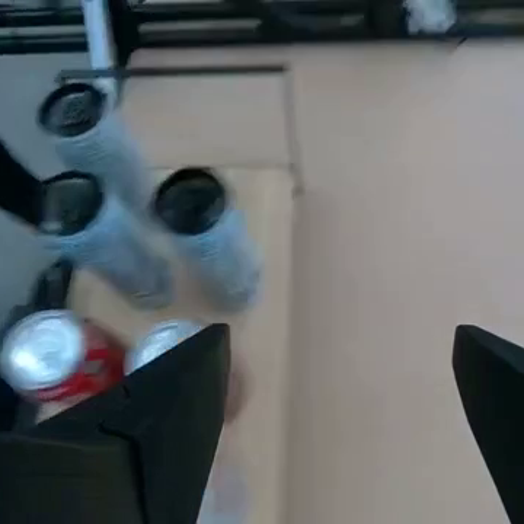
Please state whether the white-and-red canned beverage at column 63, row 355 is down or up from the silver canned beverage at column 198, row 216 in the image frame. down
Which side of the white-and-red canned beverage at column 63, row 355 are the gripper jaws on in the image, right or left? right
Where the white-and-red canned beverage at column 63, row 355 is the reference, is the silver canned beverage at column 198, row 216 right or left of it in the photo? right
